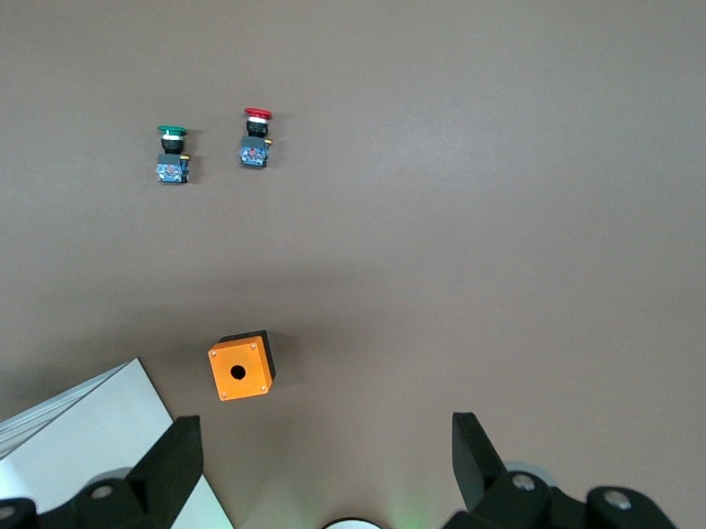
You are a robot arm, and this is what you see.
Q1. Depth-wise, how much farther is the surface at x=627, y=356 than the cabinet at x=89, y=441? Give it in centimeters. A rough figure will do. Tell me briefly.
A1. About 16 centimetres.

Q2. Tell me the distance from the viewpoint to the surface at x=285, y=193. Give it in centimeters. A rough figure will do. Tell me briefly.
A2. Roughly 63 centimetres from the viewpoint.

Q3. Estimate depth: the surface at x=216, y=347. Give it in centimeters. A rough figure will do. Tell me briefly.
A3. Depth: 62 centimetres.

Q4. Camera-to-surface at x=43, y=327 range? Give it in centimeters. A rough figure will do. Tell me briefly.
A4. Roughly 67 centimetres from the viewpoint.

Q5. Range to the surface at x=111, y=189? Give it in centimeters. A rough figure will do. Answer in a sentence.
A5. I'd say 63 centimetres.

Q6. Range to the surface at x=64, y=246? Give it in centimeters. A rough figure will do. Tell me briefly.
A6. Approximately 65 centimetres.

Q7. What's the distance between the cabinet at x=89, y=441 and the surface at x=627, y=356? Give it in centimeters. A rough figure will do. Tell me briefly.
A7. About 76 centimetres.

